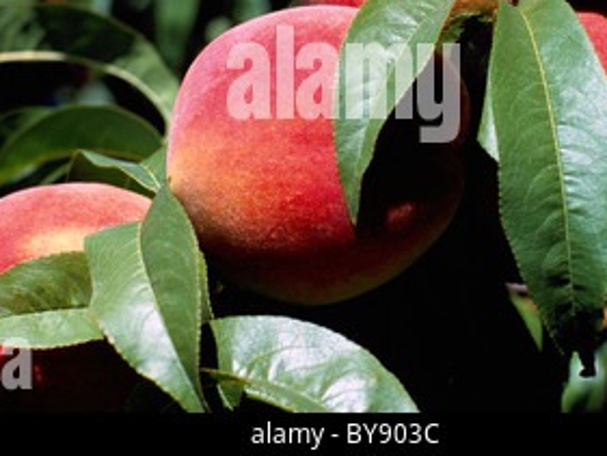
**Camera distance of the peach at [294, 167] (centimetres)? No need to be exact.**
36

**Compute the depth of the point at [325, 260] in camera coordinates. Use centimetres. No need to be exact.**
37

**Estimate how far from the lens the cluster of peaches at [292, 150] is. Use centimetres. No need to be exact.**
36

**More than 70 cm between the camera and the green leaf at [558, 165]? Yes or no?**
No.

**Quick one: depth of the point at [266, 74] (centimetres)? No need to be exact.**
37

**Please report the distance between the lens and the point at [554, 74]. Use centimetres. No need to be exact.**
35

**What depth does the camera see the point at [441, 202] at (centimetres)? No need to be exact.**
37

